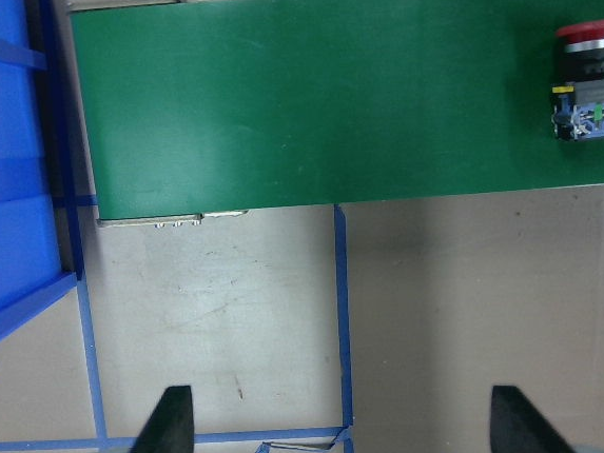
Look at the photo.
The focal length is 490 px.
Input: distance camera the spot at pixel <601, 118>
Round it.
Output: 13 inches
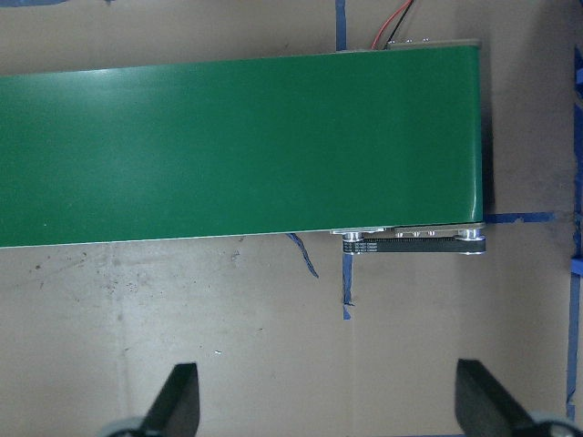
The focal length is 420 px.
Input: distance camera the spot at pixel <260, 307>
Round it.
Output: 18 inches
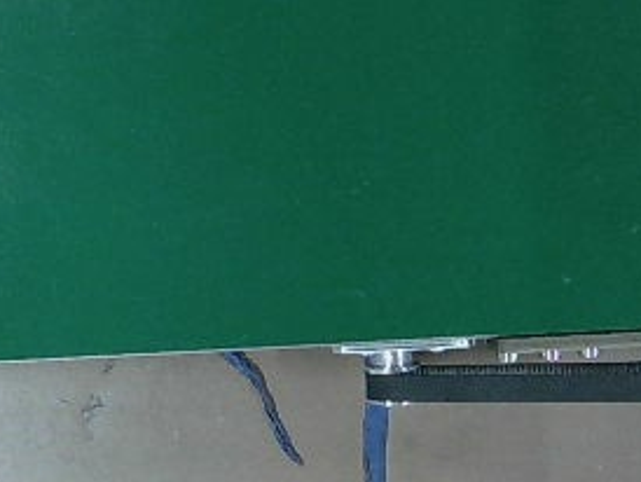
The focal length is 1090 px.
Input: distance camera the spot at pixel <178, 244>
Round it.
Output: 15 inches
